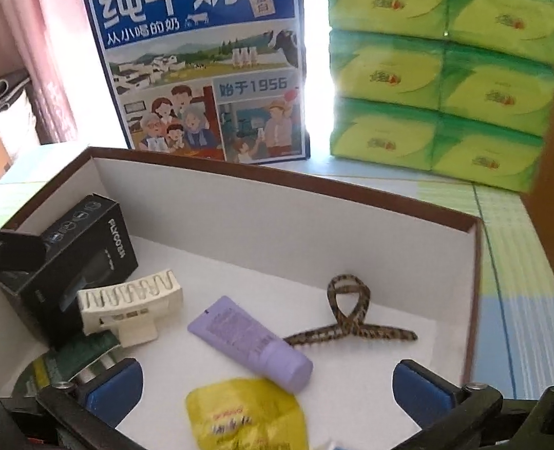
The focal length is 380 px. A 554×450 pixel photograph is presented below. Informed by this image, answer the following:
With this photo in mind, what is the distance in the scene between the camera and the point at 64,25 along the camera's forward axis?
1115 millimetres

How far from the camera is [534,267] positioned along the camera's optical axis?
323mm

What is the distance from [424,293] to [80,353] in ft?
0.886

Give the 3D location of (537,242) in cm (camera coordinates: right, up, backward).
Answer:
(28.2, -1.1, -34.6)

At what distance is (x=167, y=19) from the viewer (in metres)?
0.338

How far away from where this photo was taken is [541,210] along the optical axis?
22.51 inches

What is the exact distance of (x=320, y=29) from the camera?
399mm

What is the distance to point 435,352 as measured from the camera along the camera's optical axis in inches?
10.15

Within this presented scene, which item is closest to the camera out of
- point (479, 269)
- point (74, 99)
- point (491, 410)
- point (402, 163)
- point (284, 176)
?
point (491, 410)

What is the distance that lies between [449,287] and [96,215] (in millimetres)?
288

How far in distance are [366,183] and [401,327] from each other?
7.65 inches

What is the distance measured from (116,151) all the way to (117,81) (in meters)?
0.114

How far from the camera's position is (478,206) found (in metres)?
0.396

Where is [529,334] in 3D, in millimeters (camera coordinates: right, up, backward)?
(220, -88, -271)

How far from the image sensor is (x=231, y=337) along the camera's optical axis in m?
0.277

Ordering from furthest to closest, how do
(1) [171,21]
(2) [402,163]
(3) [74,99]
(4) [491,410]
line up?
1. (3) [74,99]
2. (2) [402,163]
3. (1) [171,21]
4. (4) [491,410]

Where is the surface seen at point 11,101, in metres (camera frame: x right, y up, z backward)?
(-0.945, 0.480, -1.092)

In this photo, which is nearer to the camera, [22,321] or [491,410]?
[491,410]

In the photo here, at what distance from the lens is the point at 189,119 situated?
419 mm

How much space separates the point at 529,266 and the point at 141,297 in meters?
0.363

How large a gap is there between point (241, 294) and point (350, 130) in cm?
23.8

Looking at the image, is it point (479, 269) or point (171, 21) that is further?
point (171, 21)

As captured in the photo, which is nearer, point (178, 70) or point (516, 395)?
point (516, 395)
